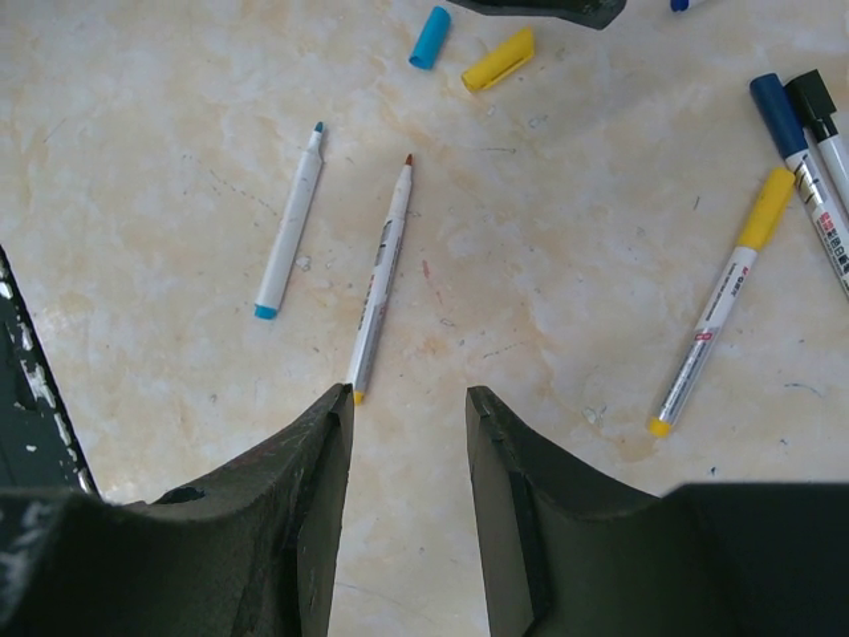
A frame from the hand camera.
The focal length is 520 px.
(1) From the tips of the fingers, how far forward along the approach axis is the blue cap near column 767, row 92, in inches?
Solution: Approx. 6.5 inches
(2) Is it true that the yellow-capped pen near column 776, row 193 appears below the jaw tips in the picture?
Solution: No
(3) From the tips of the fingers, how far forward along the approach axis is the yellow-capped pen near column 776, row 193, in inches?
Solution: Approx. 4.9 inches
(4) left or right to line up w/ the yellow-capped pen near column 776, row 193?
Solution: Right
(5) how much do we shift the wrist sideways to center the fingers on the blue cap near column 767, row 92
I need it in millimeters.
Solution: Right: 171 millimeters
